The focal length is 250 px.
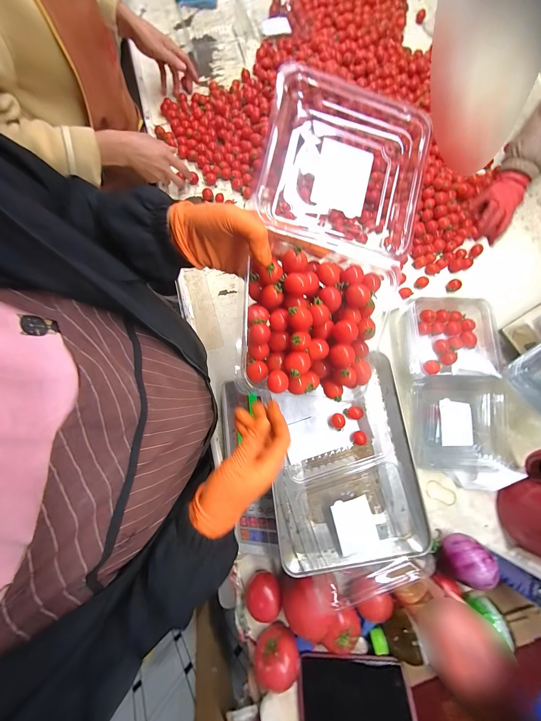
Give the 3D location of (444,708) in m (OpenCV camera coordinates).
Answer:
(0.267, 0.533, 0.382)

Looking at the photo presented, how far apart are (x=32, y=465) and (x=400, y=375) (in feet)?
1.94

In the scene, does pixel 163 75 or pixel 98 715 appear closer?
pixel 98 715

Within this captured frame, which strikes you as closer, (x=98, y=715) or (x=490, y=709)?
(x=98, y=715)

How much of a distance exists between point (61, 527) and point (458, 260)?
798 millimetres

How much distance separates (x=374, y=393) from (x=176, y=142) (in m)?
0.77

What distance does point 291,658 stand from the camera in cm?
40.1

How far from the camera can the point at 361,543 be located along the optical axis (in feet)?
1.28

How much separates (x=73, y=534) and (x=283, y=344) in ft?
0.73

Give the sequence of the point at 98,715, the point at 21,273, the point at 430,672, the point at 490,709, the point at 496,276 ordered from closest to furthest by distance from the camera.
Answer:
the point at 21,273 < the point at 98,715 < the point at 490,709 < the point at 430,672 < the point at 496,276

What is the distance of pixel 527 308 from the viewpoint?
60.0 cm

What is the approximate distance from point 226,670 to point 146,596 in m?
0.48

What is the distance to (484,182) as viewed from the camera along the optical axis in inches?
24.46

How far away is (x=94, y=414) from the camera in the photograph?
172mm

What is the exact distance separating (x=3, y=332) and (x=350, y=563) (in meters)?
0.48

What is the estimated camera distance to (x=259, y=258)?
24.2 centimetres

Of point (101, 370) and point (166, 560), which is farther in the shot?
point (166, 560)

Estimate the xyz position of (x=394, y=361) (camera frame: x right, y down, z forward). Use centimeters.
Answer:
(28.4, 0.3, 57.1)

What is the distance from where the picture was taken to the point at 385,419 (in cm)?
43.6

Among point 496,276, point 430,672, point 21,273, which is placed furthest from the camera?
point 496,276

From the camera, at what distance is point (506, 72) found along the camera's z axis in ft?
2.11

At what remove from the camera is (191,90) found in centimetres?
68.2

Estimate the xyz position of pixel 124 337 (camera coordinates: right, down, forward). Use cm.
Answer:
(-12.1, -1.9, 20.7)
